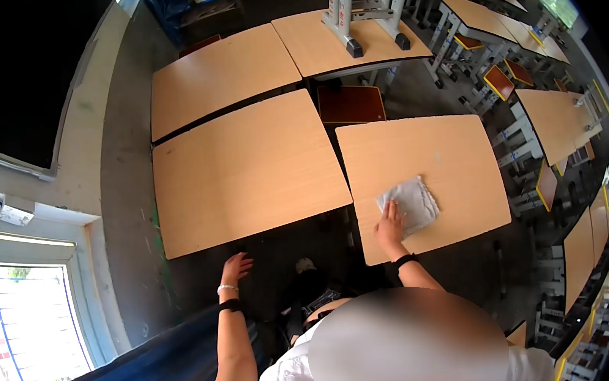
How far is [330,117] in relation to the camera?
42.32 inches

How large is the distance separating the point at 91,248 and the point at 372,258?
2.619ft

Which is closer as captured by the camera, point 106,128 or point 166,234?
point 106,128

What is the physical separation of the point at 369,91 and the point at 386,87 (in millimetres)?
289

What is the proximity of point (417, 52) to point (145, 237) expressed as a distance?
1.296 meters

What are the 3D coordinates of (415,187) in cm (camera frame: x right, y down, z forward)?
(34.9, -1.6, 68.1)

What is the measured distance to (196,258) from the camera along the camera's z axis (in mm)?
1120

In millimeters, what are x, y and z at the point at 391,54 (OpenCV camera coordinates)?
(378, -579, 821)

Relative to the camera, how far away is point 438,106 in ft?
5.187

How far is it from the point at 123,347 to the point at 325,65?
3.769ft

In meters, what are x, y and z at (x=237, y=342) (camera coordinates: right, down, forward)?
(-0.131, 0.303, 0.383)

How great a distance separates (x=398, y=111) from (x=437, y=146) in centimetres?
105.2

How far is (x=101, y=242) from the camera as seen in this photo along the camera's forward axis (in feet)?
1.397

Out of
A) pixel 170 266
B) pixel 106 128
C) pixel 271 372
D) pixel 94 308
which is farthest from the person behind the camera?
pixel 170 266

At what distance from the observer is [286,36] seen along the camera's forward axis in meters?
0.880

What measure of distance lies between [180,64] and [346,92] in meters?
0.834

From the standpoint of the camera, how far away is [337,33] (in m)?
0.832

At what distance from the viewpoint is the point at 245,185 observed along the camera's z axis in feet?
2.332

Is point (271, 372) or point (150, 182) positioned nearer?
point (271, 372)

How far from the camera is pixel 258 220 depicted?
27.04 inches

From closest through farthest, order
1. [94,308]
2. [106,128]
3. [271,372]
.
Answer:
[271,372], [94,308], [106,128]

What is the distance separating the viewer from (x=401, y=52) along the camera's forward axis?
2.698ft

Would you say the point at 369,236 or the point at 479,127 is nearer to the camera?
the point at 369,236
